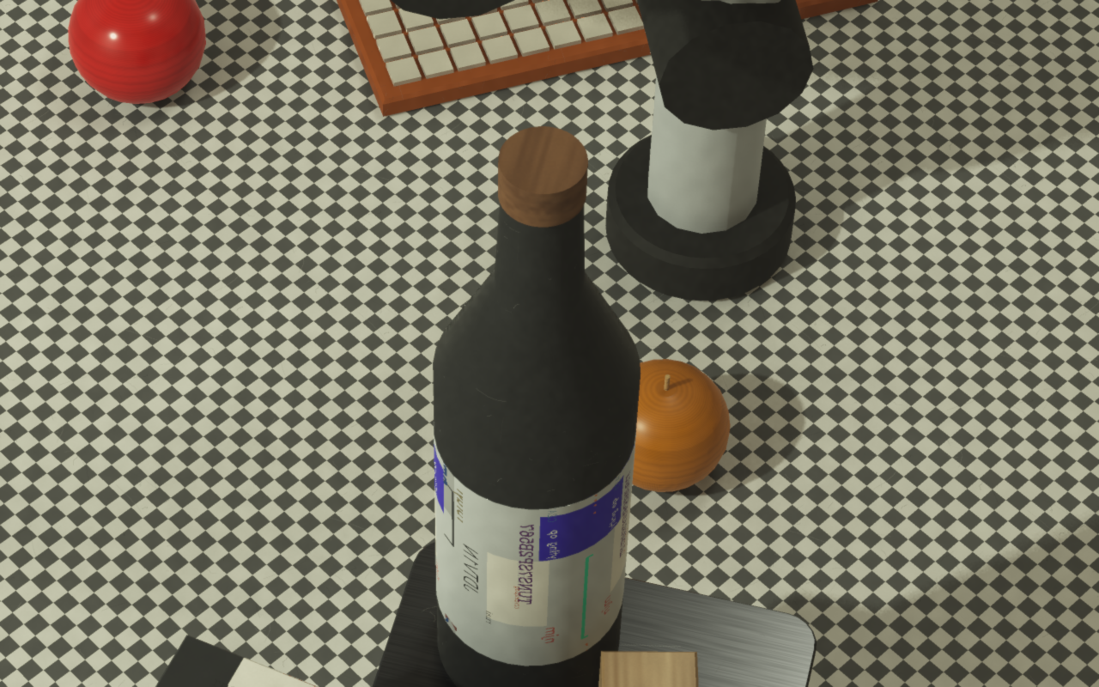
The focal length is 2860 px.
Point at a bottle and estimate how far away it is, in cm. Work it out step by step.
Pixel: (533, 442)
Endpoints: (434, 406), (637, 406)
Span in the image = 637 - 434 = 203 px
Actual span ~ 7.4 cm
Depth = focal length * actual span / span in the image = 2860 * 7.4 / 203 = 104.3 cm
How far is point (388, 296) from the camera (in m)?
1.53
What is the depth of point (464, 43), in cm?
162.5
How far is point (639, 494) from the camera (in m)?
1.46
